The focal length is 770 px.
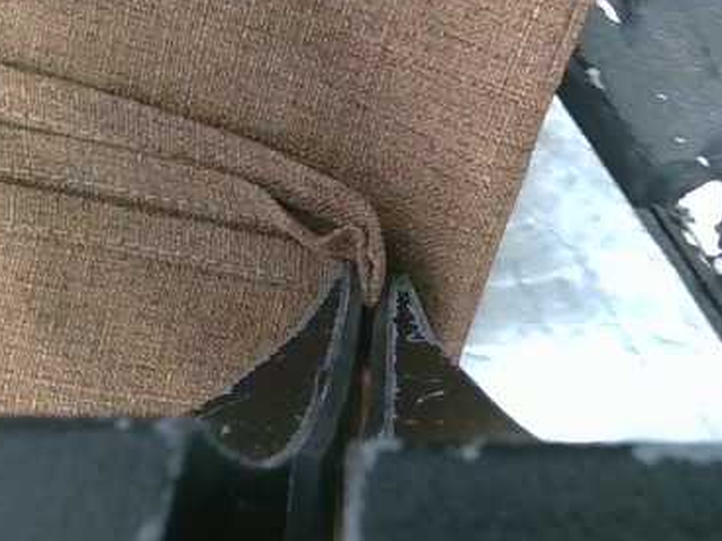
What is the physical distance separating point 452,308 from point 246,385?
0.215 ft

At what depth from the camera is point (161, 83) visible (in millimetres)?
143

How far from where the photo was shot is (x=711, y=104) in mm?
136

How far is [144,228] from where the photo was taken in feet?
0.50

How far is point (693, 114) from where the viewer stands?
137 millimetres

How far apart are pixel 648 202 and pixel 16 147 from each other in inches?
4.77

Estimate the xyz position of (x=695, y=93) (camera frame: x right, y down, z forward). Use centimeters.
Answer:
(6.2, -3.3, 13.6)

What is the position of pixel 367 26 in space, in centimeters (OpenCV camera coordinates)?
(0.1, -4.4, 13.4)

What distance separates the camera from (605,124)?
0.462ft

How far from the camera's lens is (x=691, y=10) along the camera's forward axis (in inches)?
5.16

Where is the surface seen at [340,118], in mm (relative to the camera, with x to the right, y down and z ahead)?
(-4, -28, 142)

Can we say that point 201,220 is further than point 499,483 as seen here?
Yes

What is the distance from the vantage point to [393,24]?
0.13m

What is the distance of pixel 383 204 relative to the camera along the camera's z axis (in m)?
0.15

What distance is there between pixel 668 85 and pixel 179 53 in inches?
3.56

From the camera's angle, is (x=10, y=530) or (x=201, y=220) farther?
(x=201, y=220)

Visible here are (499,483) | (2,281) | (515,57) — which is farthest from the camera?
(2,281)

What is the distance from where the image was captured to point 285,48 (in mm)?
138

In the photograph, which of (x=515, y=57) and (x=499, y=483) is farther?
(x=515, y=57)

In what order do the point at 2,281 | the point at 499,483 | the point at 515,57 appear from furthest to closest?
the point at 2,281 > the point at 515,57 > the point at 499,483

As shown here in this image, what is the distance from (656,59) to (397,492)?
0.12 meters
